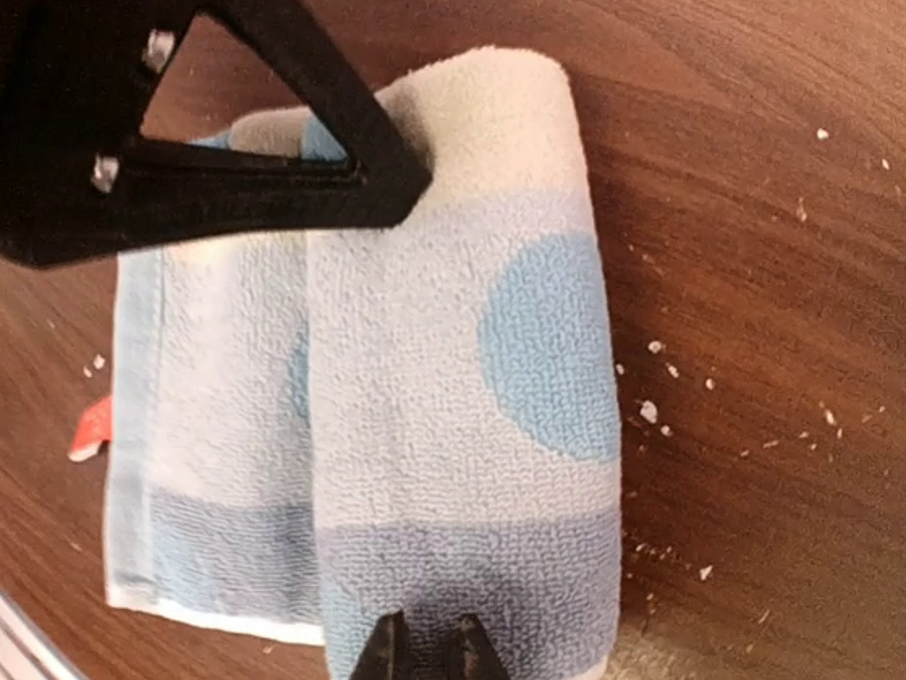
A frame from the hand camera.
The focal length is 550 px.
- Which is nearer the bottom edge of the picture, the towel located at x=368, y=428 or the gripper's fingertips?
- The gripper's fingertips
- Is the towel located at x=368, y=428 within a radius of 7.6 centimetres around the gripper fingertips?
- Yes
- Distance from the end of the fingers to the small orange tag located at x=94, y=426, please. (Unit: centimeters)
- roughly 13.6 centimetres
